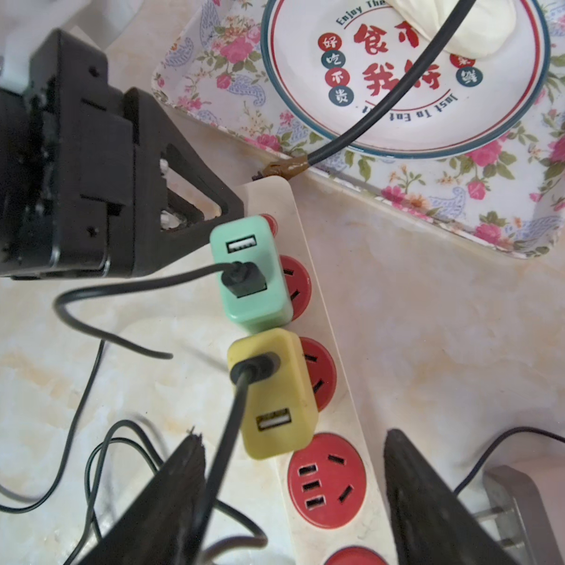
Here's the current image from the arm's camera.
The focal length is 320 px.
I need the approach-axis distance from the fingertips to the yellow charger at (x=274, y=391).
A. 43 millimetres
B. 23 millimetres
B
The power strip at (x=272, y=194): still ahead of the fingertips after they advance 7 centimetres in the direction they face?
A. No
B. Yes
B
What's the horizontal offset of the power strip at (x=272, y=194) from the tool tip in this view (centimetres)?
Left by 1.5 centimetres.
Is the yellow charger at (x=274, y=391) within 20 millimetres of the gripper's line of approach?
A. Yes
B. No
A
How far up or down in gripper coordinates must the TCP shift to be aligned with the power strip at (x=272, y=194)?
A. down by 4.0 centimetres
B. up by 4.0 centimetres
B
